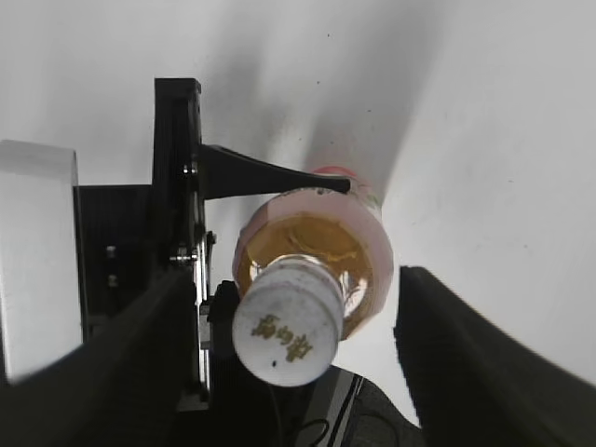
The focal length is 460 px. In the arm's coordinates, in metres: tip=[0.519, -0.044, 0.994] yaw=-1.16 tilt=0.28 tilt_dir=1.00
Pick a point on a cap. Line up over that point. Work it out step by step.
Cap: pixel (287, 320)
Going straight down, the gripper lands at: (295, 302)
Gap right in the image ≈ -0.002 m
Gap up in the image ≈ -0.002 m
Image right, in the arm's axes = (cos(yaw), sin(yaw)) = (cos(-1.16), sin(-1.16)) = (0.399, -0.917)
Image up, in the arm's axes = (-sin(yaw), cos(yaw)) = (0.917, 0.399)
Move = gap right × image right + gap up × image up = -0.002 × (0.399, -0.917) + (-0.002) × (0.917, 0.399) = (-0.003, 0.001) m
Goal = tip + move = (0.519, -0.044) + (-0.003, 0.001) = (0.516, -0.043) m
Distance to move = √((-0.003)² + 0.001²) = 0.003 m
Lined up before moving (within 0.02 m)? 0.003 < 0.02, so yes
